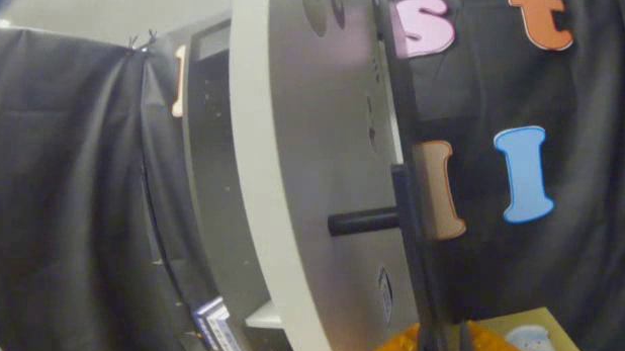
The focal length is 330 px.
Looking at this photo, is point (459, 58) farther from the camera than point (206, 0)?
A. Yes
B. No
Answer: B
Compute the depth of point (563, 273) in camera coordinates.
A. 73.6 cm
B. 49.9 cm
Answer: A
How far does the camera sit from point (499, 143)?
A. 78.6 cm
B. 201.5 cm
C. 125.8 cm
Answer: A
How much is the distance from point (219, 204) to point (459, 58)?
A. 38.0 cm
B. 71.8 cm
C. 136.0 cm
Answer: B
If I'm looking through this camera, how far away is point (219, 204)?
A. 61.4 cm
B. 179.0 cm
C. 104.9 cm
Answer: A
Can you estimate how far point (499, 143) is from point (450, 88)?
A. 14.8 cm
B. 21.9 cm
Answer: B
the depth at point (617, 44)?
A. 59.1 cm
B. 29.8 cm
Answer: A
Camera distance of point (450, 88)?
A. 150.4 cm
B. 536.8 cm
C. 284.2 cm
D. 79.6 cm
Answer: D
